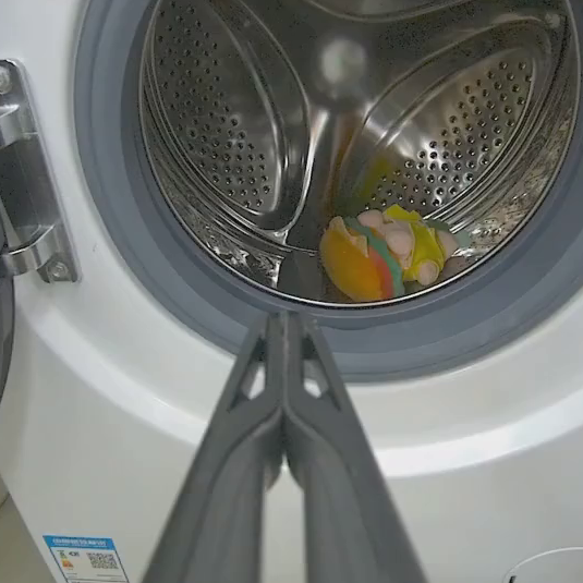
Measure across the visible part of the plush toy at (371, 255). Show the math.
Real span ≈ 16.7 cm
Edges: (324, 266), (455, 238)
Apparent span = √((455 - 324)² + (266 - 238)²) = 134 px
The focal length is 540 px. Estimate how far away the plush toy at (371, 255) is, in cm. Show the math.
Distance from the camera = focal length × real span / apparent span = 540 × 16.7 / 134 = 67.3 cm
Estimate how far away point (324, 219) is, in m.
0.75
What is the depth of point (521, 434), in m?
0.40
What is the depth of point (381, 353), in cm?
38.7
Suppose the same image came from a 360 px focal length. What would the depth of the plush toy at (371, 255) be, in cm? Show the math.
Distance from the camera = focal length × real span / apparent span = 360 × 16.7 / 134 = 44.9 cm
